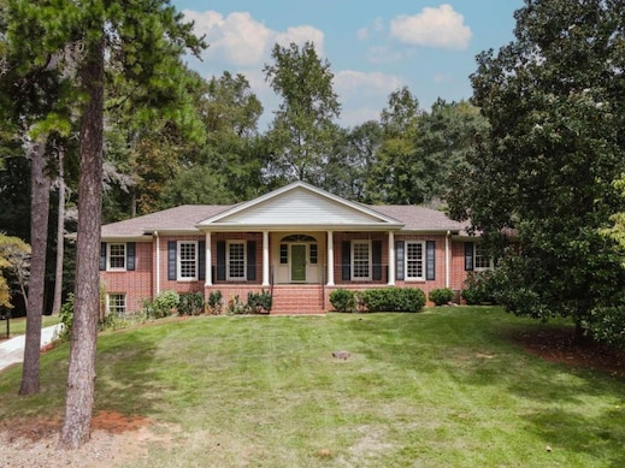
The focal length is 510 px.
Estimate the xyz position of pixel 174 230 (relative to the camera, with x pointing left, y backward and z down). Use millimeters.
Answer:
(5641, -20445, -150)

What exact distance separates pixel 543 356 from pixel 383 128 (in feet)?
108

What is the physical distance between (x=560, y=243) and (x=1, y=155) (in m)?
12.0

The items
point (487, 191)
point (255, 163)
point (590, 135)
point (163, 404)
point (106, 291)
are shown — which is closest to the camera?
point (163, 404)

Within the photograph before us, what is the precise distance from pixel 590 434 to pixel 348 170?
34.9 meters

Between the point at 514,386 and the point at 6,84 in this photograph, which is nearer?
the point at 6,84

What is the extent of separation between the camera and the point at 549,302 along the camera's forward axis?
38.2 feet

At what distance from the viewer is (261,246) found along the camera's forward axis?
21.4 m

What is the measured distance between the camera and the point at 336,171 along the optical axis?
40240 mm

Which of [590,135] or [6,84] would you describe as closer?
[6,84]

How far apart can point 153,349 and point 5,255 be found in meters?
9.42

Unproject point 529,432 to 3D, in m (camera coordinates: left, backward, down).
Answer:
(-3.38, -8.02, 3.10)

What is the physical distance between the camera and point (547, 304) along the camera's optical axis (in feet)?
38.1

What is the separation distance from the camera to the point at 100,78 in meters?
7.55

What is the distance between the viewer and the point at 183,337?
1442 centimetres

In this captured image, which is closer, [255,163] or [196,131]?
[196,131]

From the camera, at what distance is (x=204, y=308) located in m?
18.7

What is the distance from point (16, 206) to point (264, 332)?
20.4m

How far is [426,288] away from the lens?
2086cm

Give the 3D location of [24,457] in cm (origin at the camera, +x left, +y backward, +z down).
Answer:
(402, -699, 313)

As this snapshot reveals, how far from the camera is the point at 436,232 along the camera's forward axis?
20820 millimetres

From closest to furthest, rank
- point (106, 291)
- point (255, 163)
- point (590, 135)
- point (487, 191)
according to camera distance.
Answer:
point (590, 135) < point (487, 191) < point (106, 291) < point (255, 163)

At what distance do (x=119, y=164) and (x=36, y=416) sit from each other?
22.5m
